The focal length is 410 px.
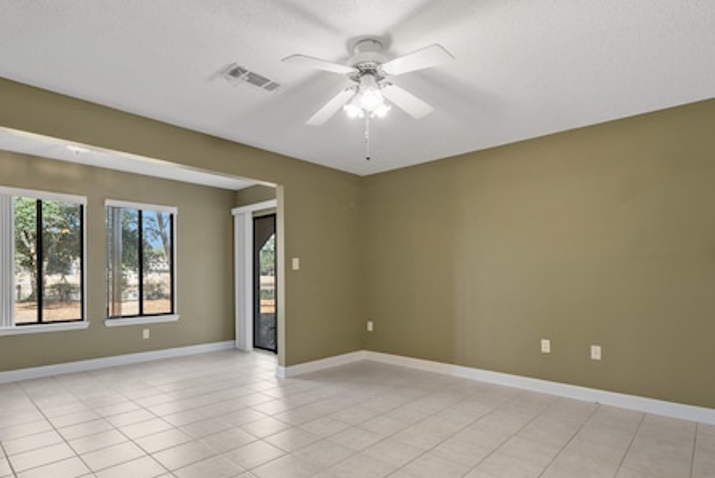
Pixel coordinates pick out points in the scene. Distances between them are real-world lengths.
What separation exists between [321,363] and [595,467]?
323cm

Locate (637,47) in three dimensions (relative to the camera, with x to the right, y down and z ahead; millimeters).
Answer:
(1697, -1156, 2625)

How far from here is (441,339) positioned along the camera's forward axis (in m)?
4.91

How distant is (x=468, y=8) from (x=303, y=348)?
3.90 metres

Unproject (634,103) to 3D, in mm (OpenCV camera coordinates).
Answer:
(2251, -1093, 3495)

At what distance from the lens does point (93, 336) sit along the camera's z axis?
5.10 m

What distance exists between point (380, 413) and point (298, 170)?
9.67 feet

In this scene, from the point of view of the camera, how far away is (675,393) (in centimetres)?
342

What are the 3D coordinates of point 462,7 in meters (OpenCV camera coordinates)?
(0.54, -1.19, 2.20)

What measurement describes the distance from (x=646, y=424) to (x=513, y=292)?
5.16 ft

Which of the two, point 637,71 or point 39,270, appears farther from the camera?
point 39,270

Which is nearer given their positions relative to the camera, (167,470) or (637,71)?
(167,470)

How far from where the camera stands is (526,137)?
4297 mm

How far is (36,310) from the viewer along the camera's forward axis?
478 cm

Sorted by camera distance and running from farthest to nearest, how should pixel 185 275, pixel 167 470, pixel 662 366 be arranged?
1. pixel 185 275
2. pixel 662 366
3. pixel 167 470

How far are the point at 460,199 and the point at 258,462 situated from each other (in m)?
3.51

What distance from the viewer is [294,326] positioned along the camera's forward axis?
4838mm

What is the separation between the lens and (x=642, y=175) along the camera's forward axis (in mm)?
3696

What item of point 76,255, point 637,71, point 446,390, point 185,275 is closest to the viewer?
point 637,71

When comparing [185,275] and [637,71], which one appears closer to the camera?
[637,71]

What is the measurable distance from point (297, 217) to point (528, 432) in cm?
328

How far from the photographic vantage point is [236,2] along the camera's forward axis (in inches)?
83.2

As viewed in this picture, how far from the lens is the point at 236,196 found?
6.73 metres
